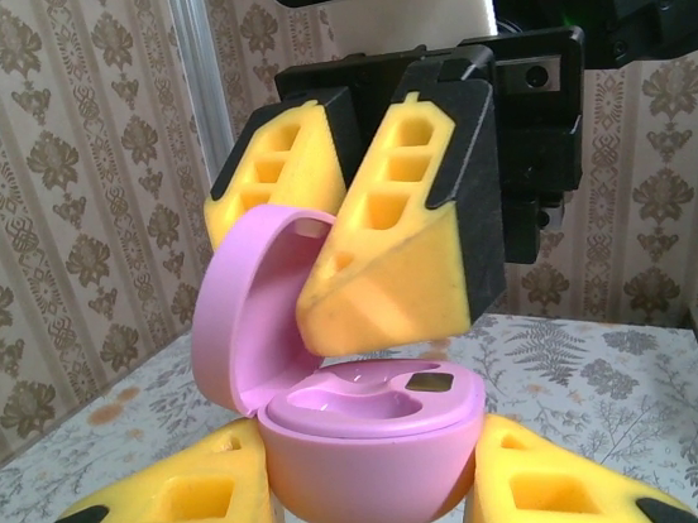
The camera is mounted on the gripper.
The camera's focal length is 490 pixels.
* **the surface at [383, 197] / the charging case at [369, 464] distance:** 5.7 cm
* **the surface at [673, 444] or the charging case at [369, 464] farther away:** The surface at [673, 444]
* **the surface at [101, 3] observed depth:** 67.0 cm
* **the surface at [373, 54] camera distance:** 15.6 cm
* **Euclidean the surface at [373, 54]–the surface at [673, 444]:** 47.4 cm
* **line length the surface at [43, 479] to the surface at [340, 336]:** 56.0 cm
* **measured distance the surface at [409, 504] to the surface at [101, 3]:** 78.9 cm
